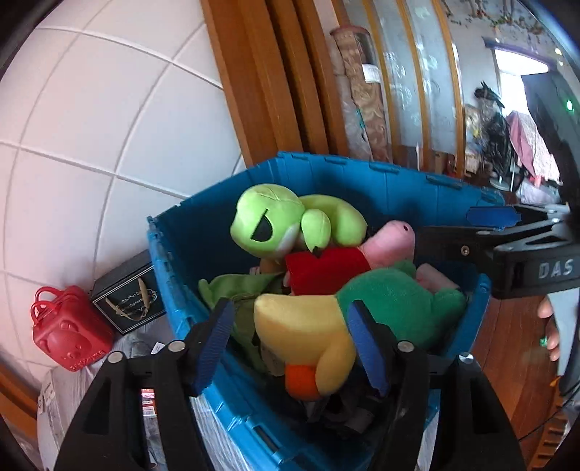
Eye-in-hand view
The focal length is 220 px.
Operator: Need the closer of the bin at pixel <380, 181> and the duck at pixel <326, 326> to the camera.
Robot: duck
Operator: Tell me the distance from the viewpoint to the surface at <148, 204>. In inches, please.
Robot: 24.1
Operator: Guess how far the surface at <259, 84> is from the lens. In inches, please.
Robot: 23.8
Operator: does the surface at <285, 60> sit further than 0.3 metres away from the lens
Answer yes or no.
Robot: Yes
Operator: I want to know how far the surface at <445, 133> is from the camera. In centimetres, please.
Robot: 88.5
